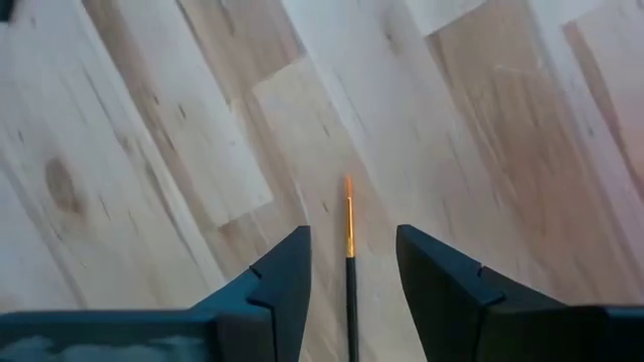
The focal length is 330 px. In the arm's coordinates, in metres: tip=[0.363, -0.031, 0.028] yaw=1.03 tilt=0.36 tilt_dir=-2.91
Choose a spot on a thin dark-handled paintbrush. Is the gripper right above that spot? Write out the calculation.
Thin dark-handled paintbrush: pixel (349, 215)
Spot straight below the gripper: (373, 214)
Gap right in the image ≈ -0.010 m
Gap up in the image ≈ 0.000 m
Image right, in the arm's axes = (cos(yaw), sin(yaw)) = (cos(1.03), sin(1.03)) = (0.515, 0.857)
Image up, in the arm's axes = (-sin(yaw), cos(yaw)) = (-0.857, 0.515)
Move = gap right * image right + gap up * image up = -0.010 * (0.515, 0.857) + 0.000 * (-0.857, 0.515) = (-0.005, -0.009) m
Target = tip + move = (0.363, -0.031) + (-0.005, -0.009) = (0.358, -0.040) m
Length of the move = sqrt((-0.005)^2 + (-0.009)^2) = 0.010 m
Lined up (within 0.02 m)? 0.010 < 0.02, so yes
